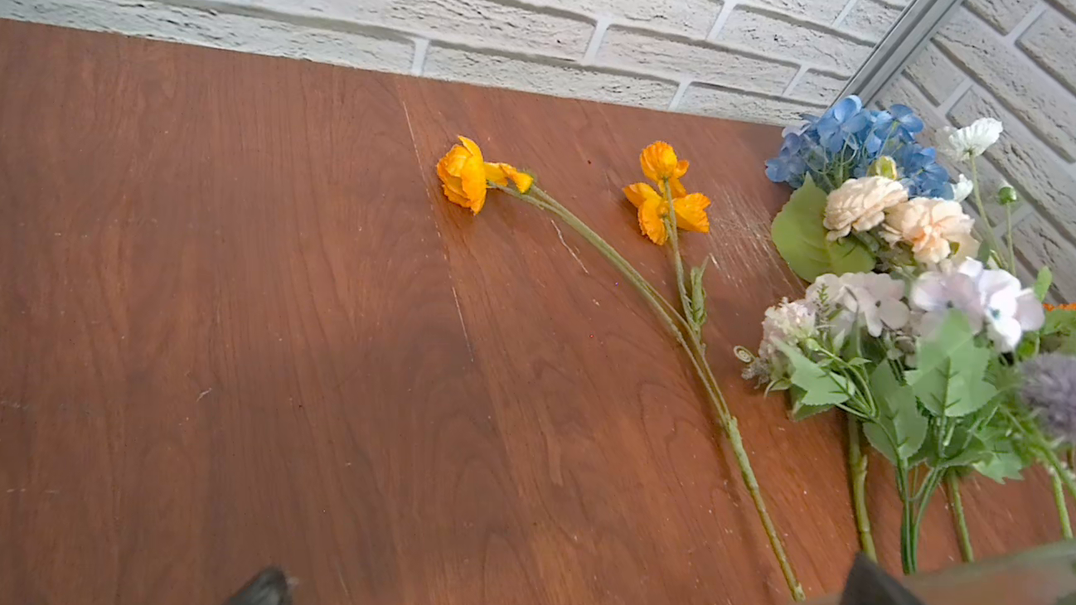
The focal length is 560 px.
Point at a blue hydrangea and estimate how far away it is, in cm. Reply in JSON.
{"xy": [829, 152], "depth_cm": 56.7}
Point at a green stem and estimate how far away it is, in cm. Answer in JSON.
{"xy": [957, 501], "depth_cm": 41.8}
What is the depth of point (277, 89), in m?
0.414
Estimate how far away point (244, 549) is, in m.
0.238
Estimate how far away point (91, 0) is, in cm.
38.6
